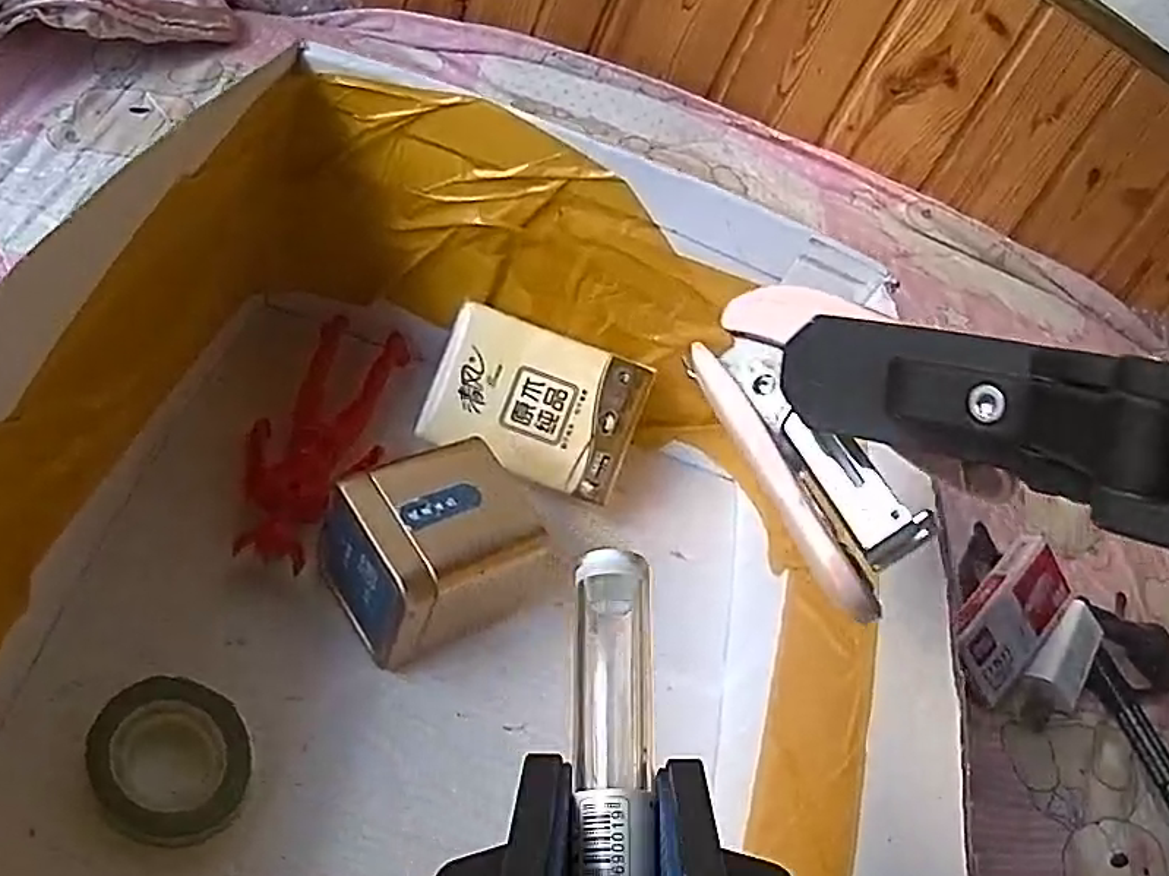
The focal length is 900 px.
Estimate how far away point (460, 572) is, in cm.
25.2
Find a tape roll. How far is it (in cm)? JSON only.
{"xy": [167, 749], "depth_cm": 22.6}
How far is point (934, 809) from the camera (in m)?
0.17
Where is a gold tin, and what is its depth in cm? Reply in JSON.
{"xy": [435, 544], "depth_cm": 25.2}
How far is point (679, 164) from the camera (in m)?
0.55
